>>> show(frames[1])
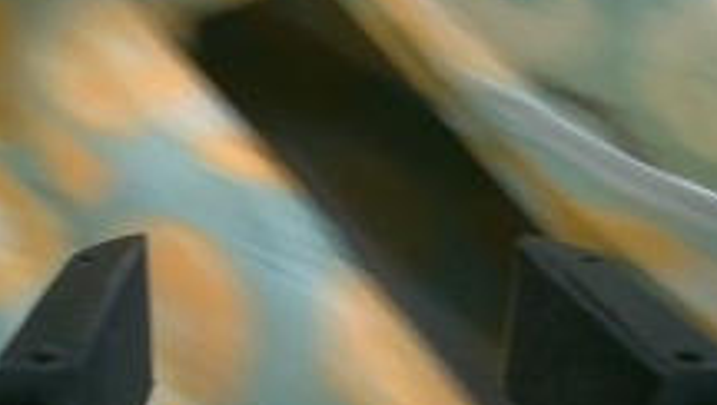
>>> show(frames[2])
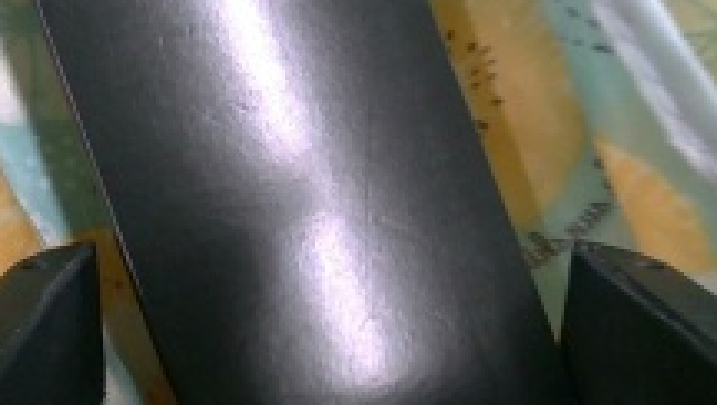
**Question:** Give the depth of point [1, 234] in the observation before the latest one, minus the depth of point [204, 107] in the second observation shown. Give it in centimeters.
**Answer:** 11.1

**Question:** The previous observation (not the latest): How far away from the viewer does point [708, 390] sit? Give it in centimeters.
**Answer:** 7.4

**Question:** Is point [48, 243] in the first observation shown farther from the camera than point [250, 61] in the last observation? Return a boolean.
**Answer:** true

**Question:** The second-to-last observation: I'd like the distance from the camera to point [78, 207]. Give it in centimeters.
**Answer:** 19.6

